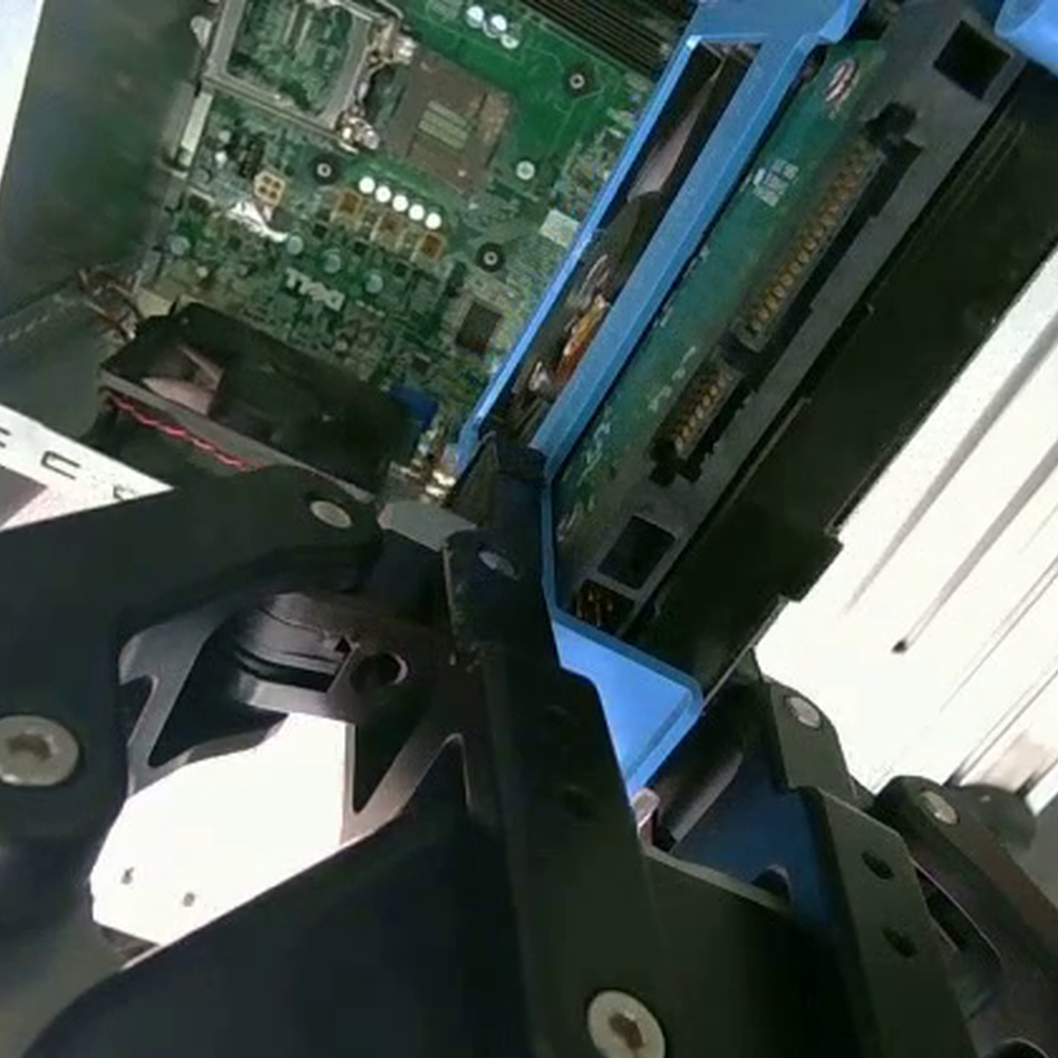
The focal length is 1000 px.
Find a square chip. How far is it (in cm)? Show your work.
Position in the image: (449, 119)
Edges: (401, 96), (495, 149)
Size in pixels = sqrt((495 - 401)^2 + (149 - 96)^2) = 108 px
True size: about 4.1 cm
Depth = focal length * true size / size in pixels = 1000 * 4.1 / 108 = 38.0 cm
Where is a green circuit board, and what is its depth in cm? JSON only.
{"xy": [404, 162], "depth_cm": 39.7}
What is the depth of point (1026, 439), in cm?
46.6
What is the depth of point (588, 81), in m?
0.382
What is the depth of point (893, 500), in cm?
48.3
